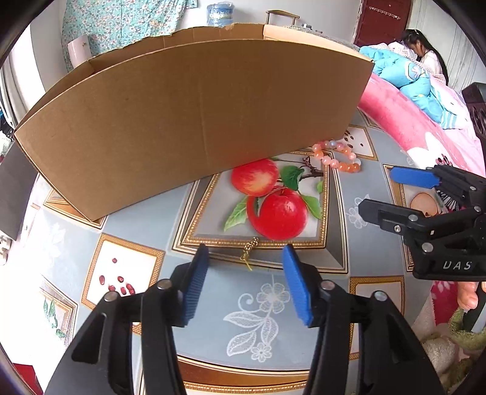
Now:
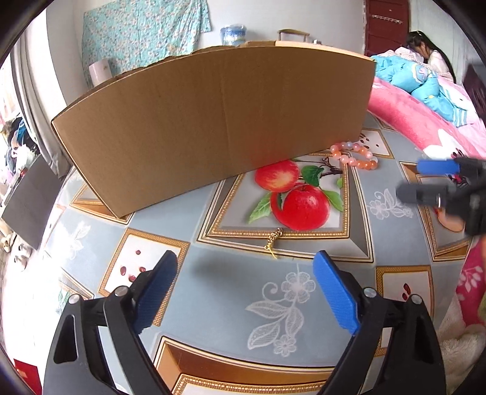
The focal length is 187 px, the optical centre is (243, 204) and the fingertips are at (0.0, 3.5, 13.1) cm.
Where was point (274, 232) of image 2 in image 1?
[250, 242]
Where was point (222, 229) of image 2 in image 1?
[197, 237]
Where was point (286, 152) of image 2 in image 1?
[266, 151]
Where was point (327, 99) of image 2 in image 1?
[317, 100]
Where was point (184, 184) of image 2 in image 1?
[158, 185]
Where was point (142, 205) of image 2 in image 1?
[115, 207]
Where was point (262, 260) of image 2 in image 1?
[238, 271]
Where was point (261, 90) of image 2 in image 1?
[244, 89]
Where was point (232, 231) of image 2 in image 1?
[207, 240]
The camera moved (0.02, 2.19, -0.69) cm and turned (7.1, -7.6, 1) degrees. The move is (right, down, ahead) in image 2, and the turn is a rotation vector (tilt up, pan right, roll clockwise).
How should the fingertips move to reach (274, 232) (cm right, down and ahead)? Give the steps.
In image 1: (250, 242)
Lens distortion: small
Corrected for the turn = (250, 242) rotated by (-7.1, 7.6, -1) degrees = (277, 267)
Disparity in y = 267 - 232 = 35 px
Pixels from centre = 267 - 204 = 63 px
Depth = (focal length * move down - pixels from centre * move ahead) / disparity = (187 * 2.19 - 63 * (-0.69)) / 35 = (409.53 - (-43.47)) / 35 = 453 / 35 = 12.9 cm
Right of the camera = (x - centre x) * depth / focal length = (274 - 243) * 12.9 / 187 = 2.1 cm
Down from the camera = (y - centre y) * depth / focal length = (232 - 204) * 12.9 / 187 = 1.9 cm
Offset = (right, down, depth) - fingertips = (2.1, 1.9, 12.9) - (0.0, 3.5, 13.1) = (2.1, -1.6, -0.2) cm
Between the fingers? maybe
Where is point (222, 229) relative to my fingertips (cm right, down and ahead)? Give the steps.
In image 1: (197, 237)
Lens distortion: small
Corrected for the turn = (197, 237) rotated by (-7.1, 7.6, -1) degrees = (222, 261)
Disparity in y = 261 - 229 = 32 px
Pixels from centre = 261 - 204 = 57 px
Depth = (focal length * move down - pixels from centre * move ahead) / disparity = (187 * 2.19 - 57 * (-0.69)) / 32 = (409.53 - (-39.33)) / 32 = 448.86 / 32 = 14.0 cm
Right of the camera = (x - centre x) * depth / focal length = (222 - 243) * 14.0 / 187 = -1.6 cm
Down from the camera = (y - centre y) * depth / focal length = (229 - 204) * 14.0 / 187 = 1.9 cm
Offset = (right, down, depth) - fingertips = (-1.6, 1.9, 14.0) - (0.0, 3.5, 13.1) = (-1.6, -1.6, 0.9) cm
Between the fingers? maybe
